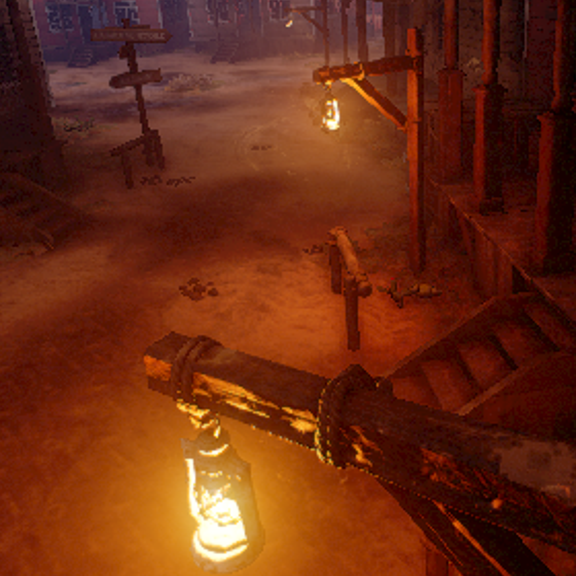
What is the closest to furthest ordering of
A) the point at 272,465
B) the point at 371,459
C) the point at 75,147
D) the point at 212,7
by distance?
1. the point at 371,459
2. the point at 272,465
3. the point at 75,147
4. the point at 212,7

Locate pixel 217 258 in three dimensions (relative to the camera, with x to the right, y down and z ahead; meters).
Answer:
(-1.08, -0.51, 10.65)

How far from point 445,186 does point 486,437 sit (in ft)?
28.9

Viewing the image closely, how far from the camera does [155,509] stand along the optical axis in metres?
5.78

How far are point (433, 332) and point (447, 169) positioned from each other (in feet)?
10.8

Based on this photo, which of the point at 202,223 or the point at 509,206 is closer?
the point at 509,206

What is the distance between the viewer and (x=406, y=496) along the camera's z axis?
1744 millimetres

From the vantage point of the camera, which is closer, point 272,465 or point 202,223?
point 272,465

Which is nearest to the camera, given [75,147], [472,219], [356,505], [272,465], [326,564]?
[326,564]

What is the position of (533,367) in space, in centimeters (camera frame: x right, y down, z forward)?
(213, 67, 553)

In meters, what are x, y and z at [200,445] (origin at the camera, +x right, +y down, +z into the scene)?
(-0.25, 0.46, 2.01)

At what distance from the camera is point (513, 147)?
10548mm

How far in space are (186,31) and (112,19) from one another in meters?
6.38

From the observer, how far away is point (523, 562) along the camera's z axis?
1.67 metres

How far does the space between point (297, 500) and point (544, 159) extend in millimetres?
4074

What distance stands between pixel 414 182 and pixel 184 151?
33.0ft

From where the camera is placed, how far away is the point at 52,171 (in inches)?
581

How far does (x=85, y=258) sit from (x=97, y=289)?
1.36 m

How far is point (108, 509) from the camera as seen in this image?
19.2ft

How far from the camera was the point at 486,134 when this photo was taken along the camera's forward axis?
8.16 metres

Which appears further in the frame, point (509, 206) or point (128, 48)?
point (128, 48)

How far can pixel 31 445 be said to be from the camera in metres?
6.79

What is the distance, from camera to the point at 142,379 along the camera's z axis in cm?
764
